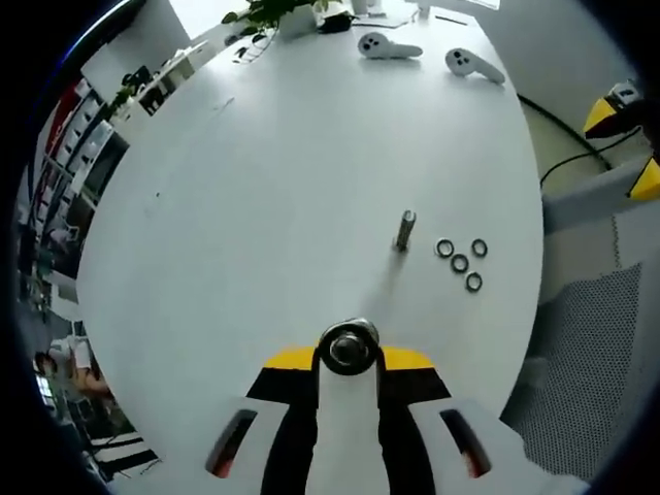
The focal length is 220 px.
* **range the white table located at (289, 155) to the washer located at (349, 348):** 23.7 centimetres.
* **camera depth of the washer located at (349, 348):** 12.0 centimetres.
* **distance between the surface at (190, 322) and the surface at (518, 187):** 43.8 centimetres.
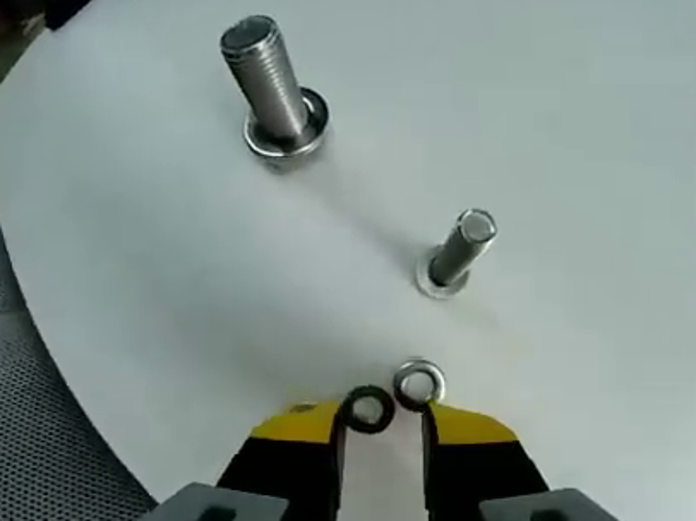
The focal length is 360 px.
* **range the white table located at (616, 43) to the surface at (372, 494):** 28.4 centimetres.
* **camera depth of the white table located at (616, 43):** 15.4 centimetres.
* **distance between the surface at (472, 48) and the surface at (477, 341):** 14.7 centimetres.
